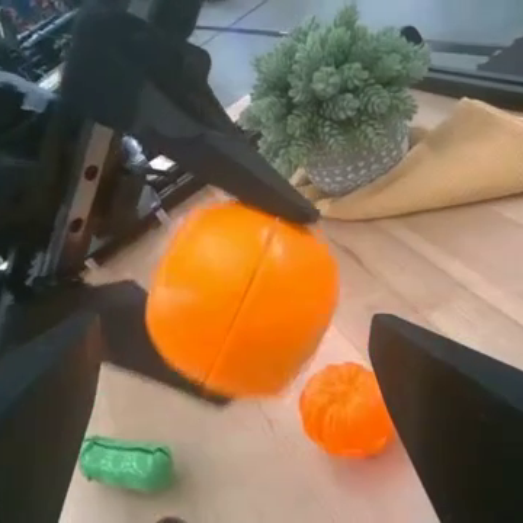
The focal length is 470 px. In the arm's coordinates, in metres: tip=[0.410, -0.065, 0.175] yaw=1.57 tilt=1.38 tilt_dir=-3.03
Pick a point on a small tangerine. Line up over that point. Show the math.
Small tangerine: pixel (346, 410)
Where the gripper would land: below the picture
Error right in the picture ≈ -0.007 m
Error up in the picture ≈ 0.082 m
Picture right, in the arm's axes = (cos(yaw), sin(yaw)) = (cos(1.57), sin(1.57)) = (0.001, 1.000)
Picture up, in the arm's axes = (-sin(yaw), cos(yaw)) = (-1.000, 0.001)
Move = error right · picture right + error up · picture up = -0.007 · (0.001, 1.000) + 0.082 · (-1.000, 0.001) = (-0.082, -0.007) m
Goal = tip + move = (0.410, -0.065) + (-0.082, -0.007) = (0.328, -0.072) m
Length of the move = √((-0.082)² + (-0.007)²) = 0.082 m
Lined up before the move (within 0.02 m)? 0.082 ≥ 0.02, so no
